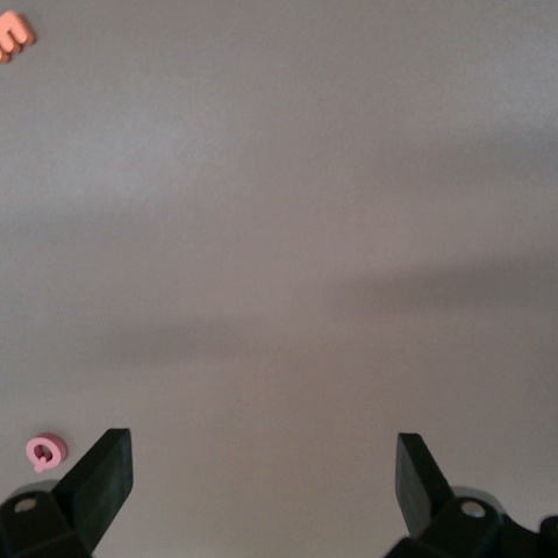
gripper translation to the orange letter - left 18.5 centimeters, then up 21.6 centimeters, then forward 15.6 centimeters
